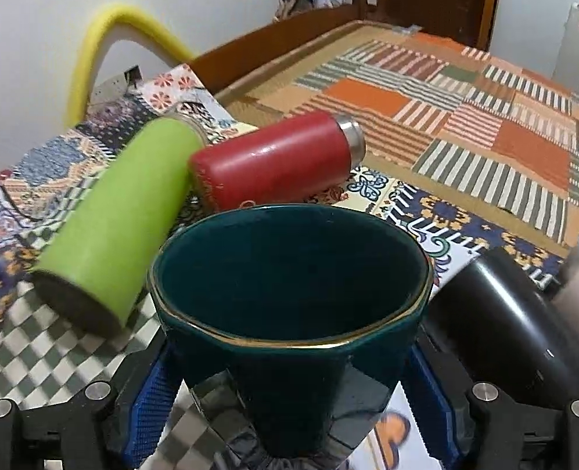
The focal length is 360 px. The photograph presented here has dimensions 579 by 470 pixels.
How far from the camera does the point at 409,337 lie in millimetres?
78

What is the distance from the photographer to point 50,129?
38.45 inches

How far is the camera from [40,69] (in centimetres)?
84.1

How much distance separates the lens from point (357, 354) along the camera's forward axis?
2.67 inches

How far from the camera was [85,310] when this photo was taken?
0.573 ft

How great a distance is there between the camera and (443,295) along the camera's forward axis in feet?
0.50

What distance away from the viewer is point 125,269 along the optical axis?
18.5cm

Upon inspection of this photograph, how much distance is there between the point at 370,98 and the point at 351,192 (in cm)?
54.4

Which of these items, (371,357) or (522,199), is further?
(522,199)

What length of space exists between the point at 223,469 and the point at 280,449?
8.2 cm

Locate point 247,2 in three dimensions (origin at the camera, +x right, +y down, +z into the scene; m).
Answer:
(-0.200, -1.101, 1.435)

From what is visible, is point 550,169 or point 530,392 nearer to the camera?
point 530,392

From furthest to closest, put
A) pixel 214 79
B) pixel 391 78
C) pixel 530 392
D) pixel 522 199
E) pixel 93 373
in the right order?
pixel 391 78 > pixel 214 79 > pixel 522 199 > pixel 93 373 > pixel 530 392

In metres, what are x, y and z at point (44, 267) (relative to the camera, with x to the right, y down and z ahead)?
(-0.130, 0.017, 0.158)

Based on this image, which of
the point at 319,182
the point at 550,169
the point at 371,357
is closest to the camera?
the point at 371,357

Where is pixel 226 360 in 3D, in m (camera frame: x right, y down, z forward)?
(-0.013, 0.025, 0.068)

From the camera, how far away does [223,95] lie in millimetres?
754

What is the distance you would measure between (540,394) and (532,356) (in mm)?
18

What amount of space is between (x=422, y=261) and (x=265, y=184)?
15.7 centimetres

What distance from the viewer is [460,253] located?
9.20 inches

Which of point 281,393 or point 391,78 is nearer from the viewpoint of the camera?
point 281,393

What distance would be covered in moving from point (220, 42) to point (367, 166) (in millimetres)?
1224

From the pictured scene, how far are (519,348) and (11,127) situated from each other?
127.2 cm
